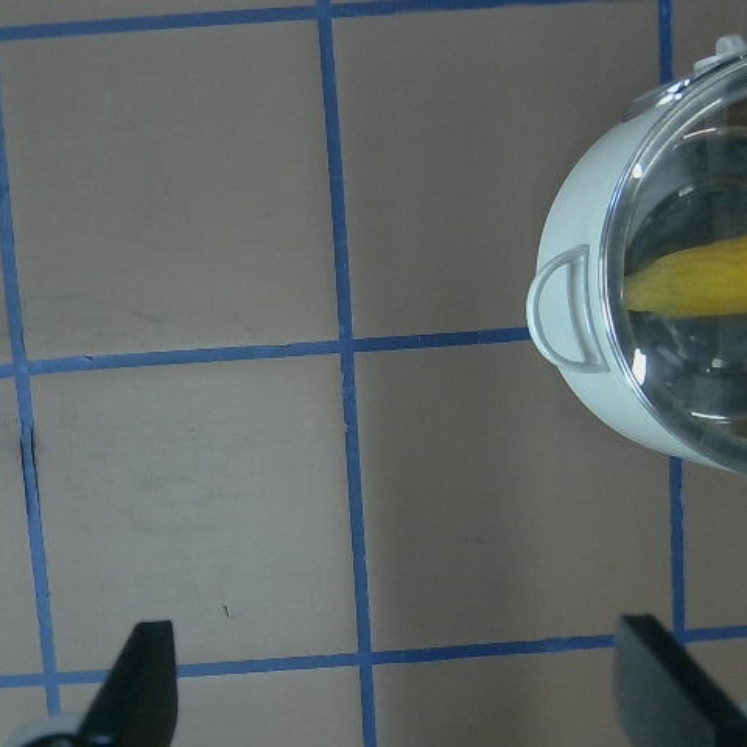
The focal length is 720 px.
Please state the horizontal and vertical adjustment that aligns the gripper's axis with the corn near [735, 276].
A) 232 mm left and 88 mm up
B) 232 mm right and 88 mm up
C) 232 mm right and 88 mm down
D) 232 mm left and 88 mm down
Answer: B
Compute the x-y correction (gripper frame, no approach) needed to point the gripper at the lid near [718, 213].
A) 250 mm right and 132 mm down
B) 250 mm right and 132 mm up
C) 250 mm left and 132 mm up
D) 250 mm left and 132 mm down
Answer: B
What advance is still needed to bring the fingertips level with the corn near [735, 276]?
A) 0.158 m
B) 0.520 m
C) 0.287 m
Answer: C
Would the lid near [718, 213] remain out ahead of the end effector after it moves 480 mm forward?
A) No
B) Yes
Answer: A
